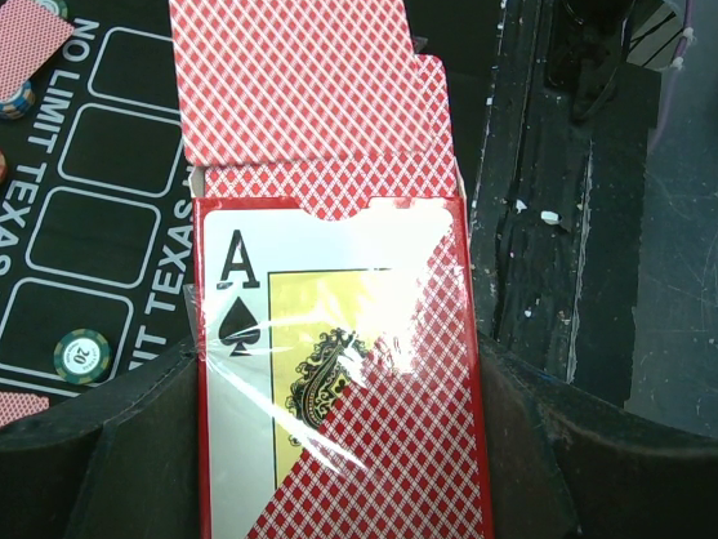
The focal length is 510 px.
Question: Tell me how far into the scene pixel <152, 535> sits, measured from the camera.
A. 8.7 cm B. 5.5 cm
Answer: A

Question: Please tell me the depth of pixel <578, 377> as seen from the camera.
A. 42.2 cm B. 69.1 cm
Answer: A

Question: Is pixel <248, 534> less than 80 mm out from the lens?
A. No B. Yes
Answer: A

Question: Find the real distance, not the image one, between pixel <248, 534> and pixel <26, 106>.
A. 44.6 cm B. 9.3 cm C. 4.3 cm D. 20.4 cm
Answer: A

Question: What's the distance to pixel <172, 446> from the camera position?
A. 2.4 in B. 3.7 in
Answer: B

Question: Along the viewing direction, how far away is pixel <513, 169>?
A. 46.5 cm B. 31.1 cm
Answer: A

